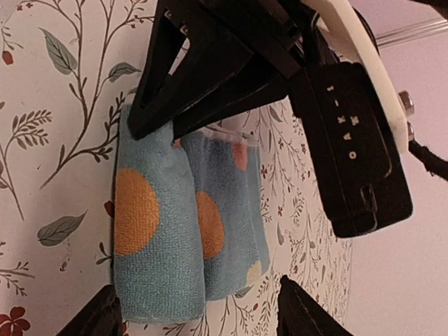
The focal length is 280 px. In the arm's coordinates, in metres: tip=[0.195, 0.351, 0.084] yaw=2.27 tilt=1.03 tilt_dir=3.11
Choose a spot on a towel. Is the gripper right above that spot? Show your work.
Towel: at (190, 243)
Where the gripper would land: (120, 277)
Gap right in the image ≈ 0.026 m
Gap up in the image ≈ 0.017 m
Image right, in the arm's axes = (cos(yaw), sin(yaw)) = (cos(2.27), sin(2.27)) = (-0.644, 0.765)
Image up, in the arm's axes = (-sin(yaw), cos(yaw)) = (-0.765, -0.644)
Move = gap right × image right + gap up × image up = 0.026 × (-0.644, 0.765) + 0.017 × (-0.765, -0.644) = (-0.030, 0.009) m
New position = tip + move = (0.195, 0.351) + (-0.030, 0.009) = (0.165, 0.360) m
Distance to move = √((-0.030)² + 0.009²) = 0.031 m
Lined up (within 0.02 m)? 0.031 ≥ 0.02, so no
